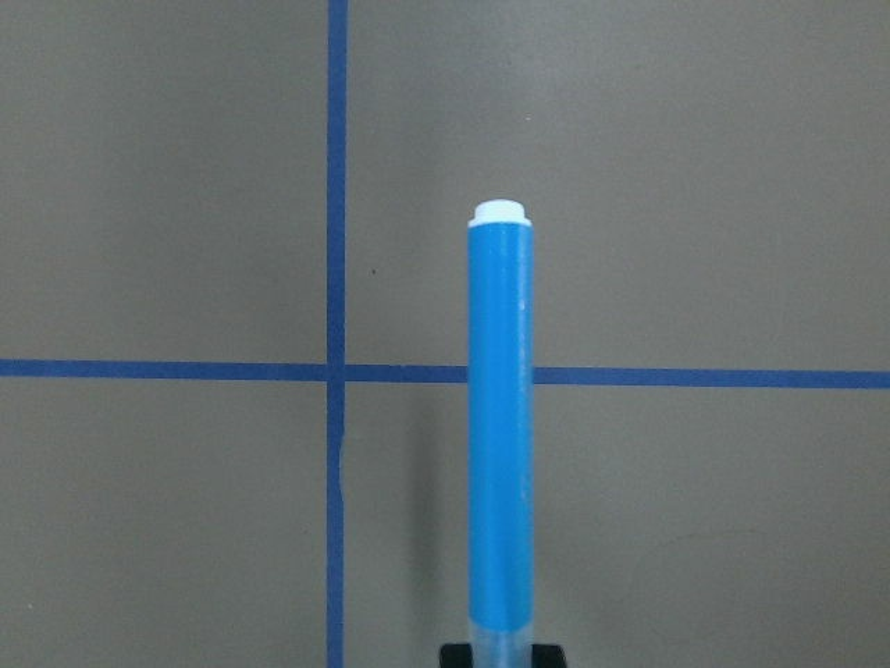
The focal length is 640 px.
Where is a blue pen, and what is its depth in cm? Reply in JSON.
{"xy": [498, 235], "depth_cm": 13.0}
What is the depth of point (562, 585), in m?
0.377
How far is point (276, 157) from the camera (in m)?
0.346
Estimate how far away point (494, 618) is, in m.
0.136
